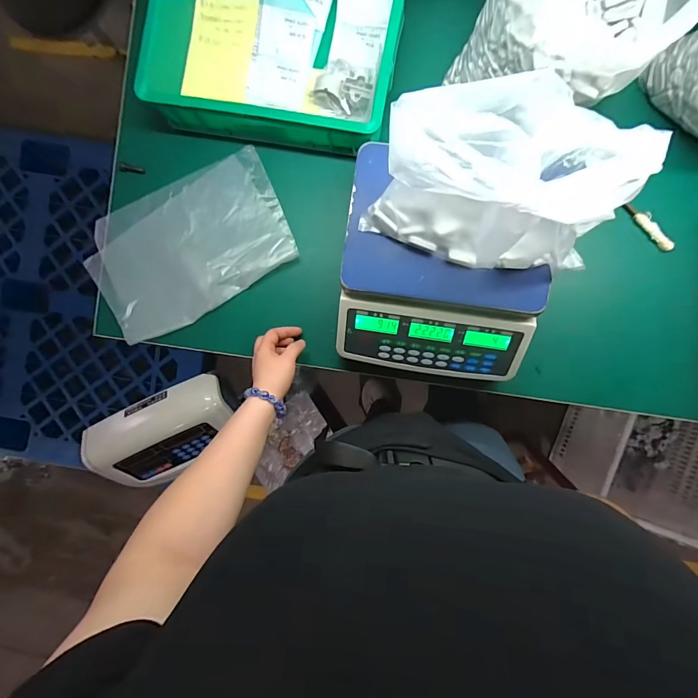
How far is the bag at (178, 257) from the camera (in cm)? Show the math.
Edge pixels: (100, 295), (281, 207)
Physical size ≈ 32.2 cm
Size in pixels = √((281 - 100)² + (295 - 207)²) = 201 px
Focal length ≈ 370 px
Depth = focal length × physical size / size in pixels = 370 × 32.2 / 201 = 59.3 cm
